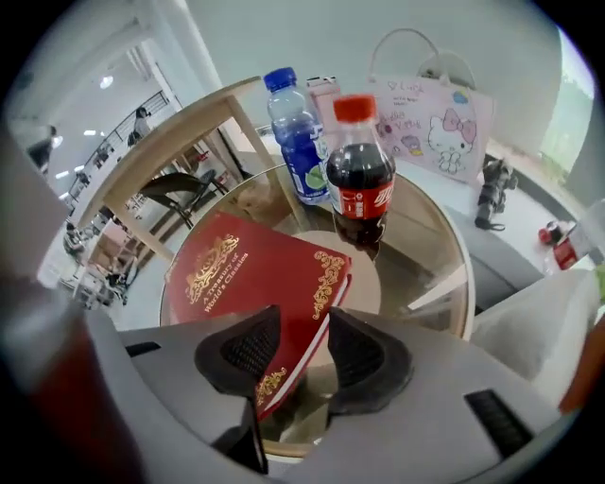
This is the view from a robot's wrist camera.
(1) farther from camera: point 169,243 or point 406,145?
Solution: Point 169,243
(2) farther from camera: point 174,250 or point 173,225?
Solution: Point 173,225
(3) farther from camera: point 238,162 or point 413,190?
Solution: Point 238,162
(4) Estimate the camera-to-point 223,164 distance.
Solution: 4.5 feet
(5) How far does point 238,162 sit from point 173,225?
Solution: 3.8 feet
